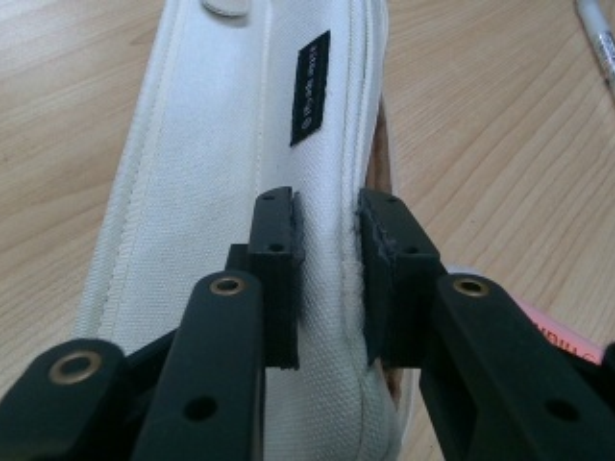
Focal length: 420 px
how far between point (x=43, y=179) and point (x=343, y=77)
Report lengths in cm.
12.7
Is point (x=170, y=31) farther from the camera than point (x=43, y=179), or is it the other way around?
point (x=170, y=31)
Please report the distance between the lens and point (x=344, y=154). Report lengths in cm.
11.9
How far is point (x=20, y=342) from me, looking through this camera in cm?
13.9
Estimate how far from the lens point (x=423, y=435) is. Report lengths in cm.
14.8
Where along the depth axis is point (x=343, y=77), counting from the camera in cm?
13.2
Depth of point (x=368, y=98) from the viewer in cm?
13.0
